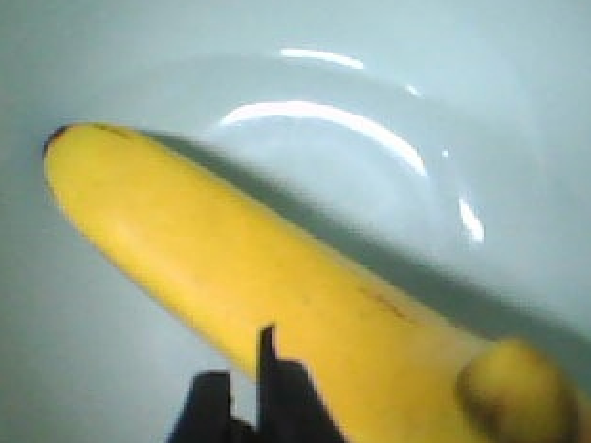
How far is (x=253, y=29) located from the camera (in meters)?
0.289

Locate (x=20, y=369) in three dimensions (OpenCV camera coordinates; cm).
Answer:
(-7.6, 4.1, 25.7)

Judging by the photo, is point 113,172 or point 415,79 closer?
point 113,172

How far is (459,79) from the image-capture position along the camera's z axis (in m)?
0.276

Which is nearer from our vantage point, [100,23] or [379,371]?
[379,371]

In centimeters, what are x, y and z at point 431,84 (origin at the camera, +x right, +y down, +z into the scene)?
(4.0, -4.1, 28.3)

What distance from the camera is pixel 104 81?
28.5cm

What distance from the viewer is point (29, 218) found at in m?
0.276

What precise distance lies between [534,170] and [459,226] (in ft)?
0.091

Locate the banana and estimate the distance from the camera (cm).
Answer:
(318, 321), 22.3 cm

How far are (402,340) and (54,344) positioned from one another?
0.110 meters

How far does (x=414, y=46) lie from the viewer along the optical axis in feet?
0.920

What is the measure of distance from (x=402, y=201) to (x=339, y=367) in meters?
0.086

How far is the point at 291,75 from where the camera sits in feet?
0.968

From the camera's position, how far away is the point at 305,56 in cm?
29.2

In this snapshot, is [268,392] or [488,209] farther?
[488,209]

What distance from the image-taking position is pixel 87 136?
10.77 inches

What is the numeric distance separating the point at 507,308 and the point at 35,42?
150 millimetres
